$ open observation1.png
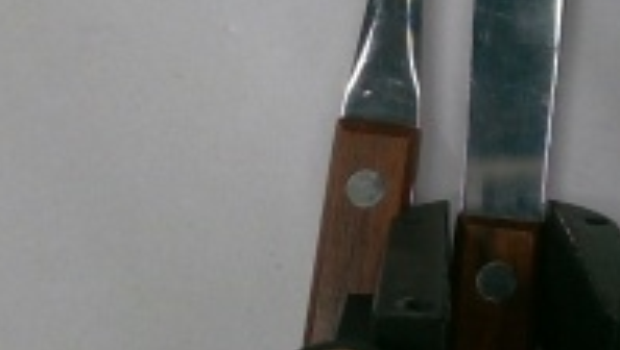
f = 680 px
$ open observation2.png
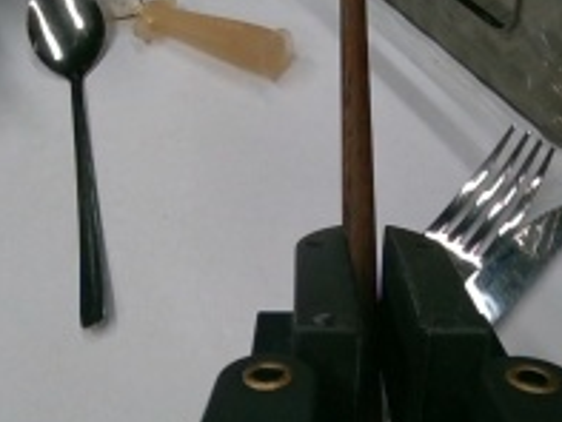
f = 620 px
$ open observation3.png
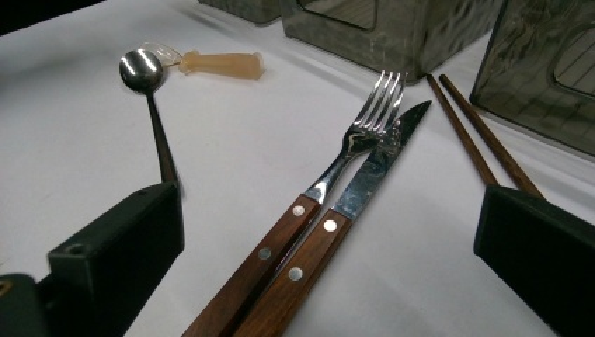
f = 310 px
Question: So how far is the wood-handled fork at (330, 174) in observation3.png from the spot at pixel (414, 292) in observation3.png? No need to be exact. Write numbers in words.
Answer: seven centimetres

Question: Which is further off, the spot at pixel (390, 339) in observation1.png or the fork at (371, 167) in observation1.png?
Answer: the fork at (371, 167) in observation1.png

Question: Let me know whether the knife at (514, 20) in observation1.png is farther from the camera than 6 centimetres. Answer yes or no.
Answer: yes

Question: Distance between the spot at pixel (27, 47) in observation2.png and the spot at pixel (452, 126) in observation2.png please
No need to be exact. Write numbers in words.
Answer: twenty-one centimetres

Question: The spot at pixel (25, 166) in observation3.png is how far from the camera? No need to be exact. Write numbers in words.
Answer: twenty-two centimetres

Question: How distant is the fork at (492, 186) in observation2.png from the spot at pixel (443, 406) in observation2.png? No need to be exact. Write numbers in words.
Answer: fifteen centimetres

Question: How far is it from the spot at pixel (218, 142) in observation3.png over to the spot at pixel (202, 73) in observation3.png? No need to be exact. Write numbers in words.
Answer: ten centimetres

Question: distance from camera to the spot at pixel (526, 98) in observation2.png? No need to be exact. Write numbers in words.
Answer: twenty-two centimetres

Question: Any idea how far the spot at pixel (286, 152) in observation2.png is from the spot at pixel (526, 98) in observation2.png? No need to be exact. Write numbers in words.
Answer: nine centimetres

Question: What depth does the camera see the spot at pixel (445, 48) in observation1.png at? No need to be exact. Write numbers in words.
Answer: eleven centimetres

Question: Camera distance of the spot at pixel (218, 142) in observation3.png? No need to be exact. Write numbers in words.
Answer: twenty-one centimetres

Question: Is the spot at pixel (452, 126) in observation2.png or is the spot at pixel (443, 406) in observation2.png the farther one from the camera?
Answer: the spot at pixel (452, 126) in observation2.png

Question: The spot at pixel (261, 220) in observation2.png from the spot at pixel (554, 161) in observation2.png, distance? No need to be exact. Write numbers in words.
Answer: eleven centimetres

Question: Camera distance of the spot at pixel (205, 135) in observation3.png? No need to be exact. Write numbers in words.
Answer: twenty-one centimetres

